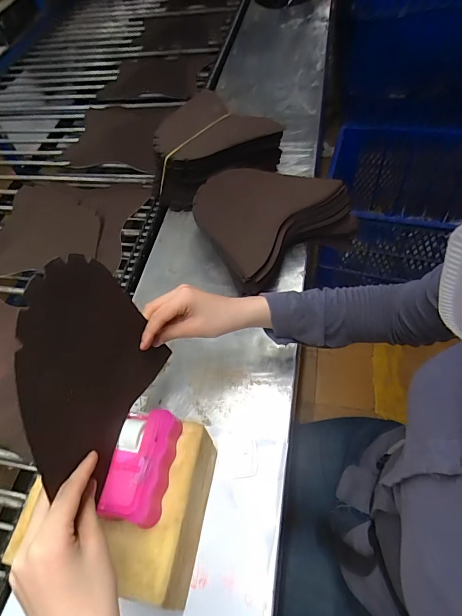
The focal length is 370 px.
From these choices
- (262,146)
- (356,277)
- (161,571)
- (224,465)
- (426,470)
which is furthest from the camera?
(356,277)

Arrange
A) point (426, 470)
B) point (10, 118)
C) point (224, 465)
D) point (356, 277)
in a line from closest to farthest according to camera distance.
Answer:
point (426, 470) < point (224, 465) < point (10, 118) < point (356, 277)

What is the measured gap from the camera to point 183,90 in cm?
125.0

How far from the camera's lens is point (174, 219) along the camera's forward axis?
768mm

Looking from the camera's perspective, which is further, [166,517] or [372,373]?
[372,373]

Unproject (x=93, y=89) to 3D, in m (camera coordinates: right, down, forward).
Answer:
(-0.436, -0.696, 1.182)

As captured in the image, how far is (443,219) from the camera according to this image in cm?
153.9

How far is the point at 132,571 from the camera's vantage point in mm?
349

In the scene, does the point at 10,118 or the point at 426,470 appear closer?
the point at 426,470

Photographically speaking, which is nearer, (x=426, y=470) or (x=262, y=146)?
(x=426, y=470)

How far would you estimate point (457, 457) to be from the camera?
253mm

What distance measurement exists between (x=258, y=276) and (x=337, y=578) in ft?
1.467

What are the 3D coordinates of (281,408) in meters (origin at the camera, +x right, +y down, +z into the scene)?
(0.073, 0.144, 0.532)

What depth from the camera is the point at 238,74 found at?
3.511 ft

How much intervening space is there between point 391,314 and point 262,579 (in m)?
0.353

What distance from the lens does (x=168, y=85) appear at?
4.038 feet

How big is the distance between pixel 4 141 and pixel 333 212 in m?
0.982

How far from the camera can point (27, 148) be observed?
1.030 metres

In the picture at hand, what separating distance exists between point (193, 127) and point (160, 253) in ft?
1.102

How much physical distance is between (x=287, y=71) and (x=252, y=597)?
121.2cm

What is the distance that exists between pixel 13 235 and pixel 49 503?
2.115 feet

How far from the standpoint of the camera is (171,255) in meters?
0.703

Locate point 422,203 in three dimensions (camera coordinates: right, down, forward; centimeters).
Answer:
(79.7, -43.6, 154.9)
